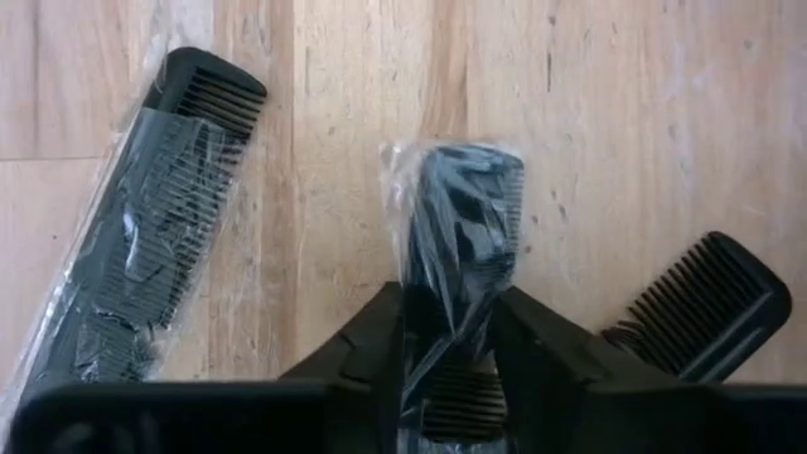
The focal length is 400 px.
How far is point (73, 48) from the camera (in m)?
0.11
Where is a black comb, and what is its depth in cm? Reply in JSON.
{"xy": [710, 310], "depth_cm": 10.6}
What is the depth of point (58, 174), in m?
0.11
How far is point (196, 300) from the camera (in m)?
0.11
